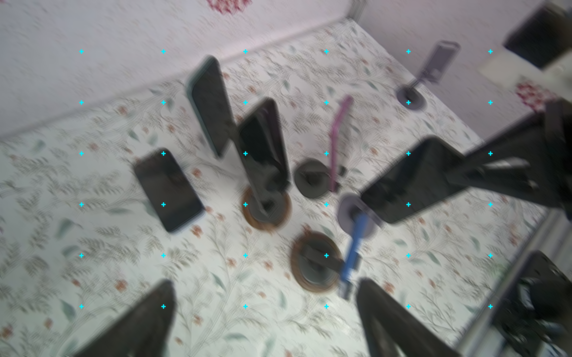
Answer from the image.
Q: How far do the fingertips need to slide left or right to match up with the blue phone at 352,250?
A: Right: 8.1 cm.
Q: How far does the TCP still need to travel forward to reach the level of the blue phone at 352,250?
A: Approximately 7.7 cm.
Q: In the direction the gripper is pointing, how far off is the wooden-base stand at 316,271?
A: Approximately 17.1 cm.
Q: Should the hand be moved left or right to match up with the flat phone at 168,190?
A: Left.
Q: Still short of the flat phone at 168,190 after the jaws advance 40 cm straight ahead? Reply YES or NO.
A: NO.
